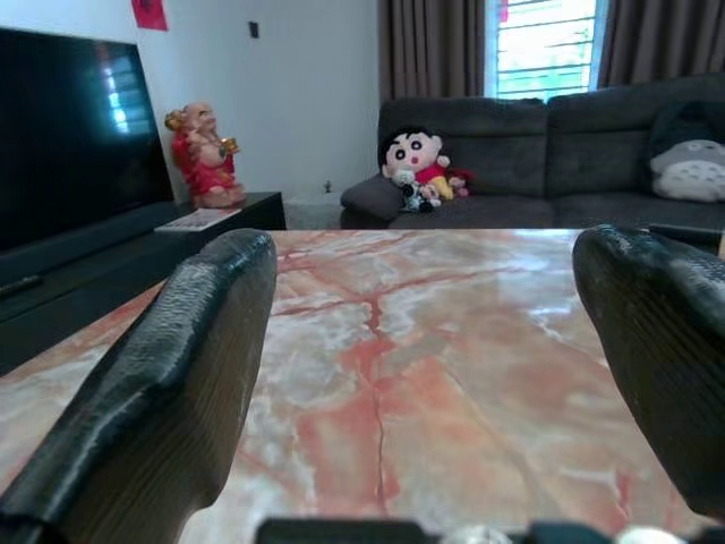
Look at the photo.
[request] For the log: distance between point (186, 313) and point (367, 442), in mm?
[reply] 293 mm
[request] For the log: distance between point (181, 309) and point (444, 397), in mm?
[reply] 333 mm
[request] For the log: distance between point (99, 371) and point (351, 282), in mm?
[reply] 550 mm
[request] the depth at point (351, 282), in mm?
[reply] 609 mm
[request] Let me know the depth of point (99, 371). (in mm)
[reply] 59 mm
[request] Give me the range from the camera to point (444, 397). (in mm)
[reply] 368 mm
